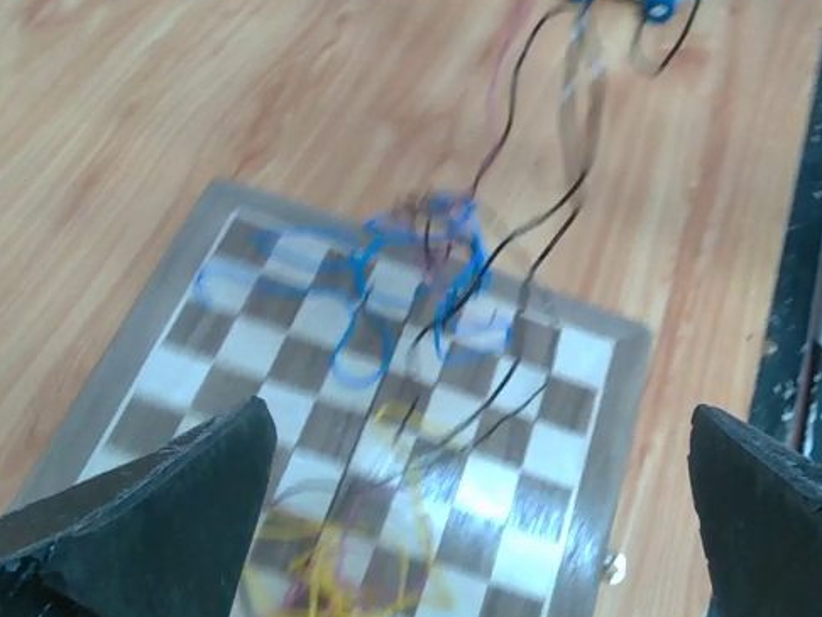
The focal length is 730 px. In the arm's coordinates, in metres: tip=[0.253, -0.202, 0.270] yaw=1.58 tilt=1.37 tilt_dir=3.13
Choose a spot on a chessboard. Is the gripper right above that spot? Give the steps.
Chessboard: pixel (432, 531)
Spot straight below the gripper: (416, 589)
Error right in the image ≈ 0.006 m
Error up in the image ≈ 0.028 m
Image right, in the arm's axes = (cos(yaw), sin(yaw)) = (cos(1.58), sin(1.58)) = (-0.009, 1.000)
Image up, in the arm's axes = (-sin(yaw), cos(yaw)) = (-1.000, -0.009)
Move = error right * image right + error up * image up = 0.006 * (-0.009, 1.000) + 0.028 * (-1.000, -0.009) = (-0.028, 0.006) m
Target = tip + move = (0.253, -0.202) + (-0.028, 0.006) = (0.225, -0.196) m
Length of the move = sqrt((-0.028)^2 + 0.006^2) = 0.029 m
Lined up (within 0.02 m)? 0.029 >= 0.02, so no
